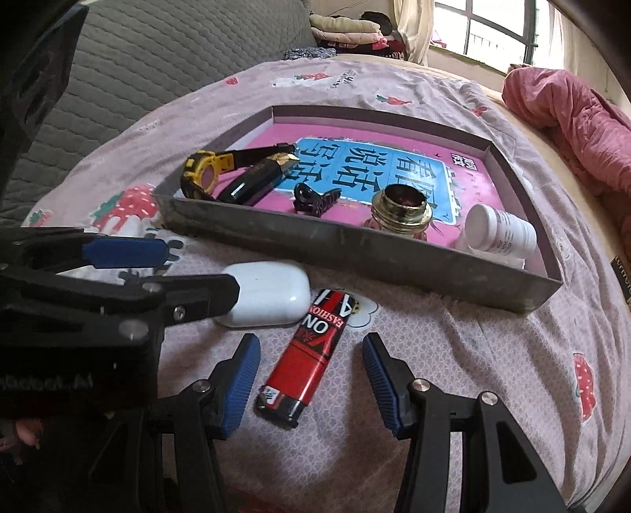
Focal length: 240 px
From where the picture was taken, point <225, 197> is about 15.8 centimeters away.
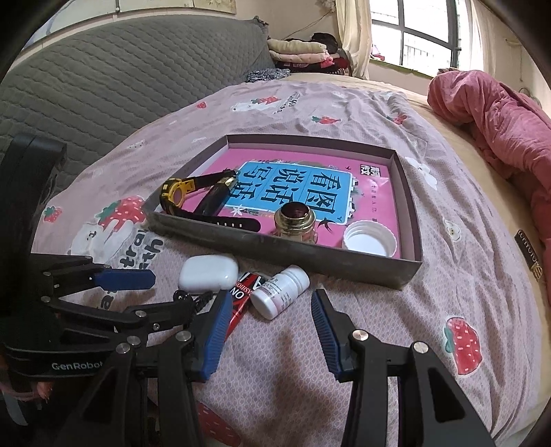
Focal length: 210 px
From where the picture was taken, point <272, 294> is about 15.7 centimeters away.
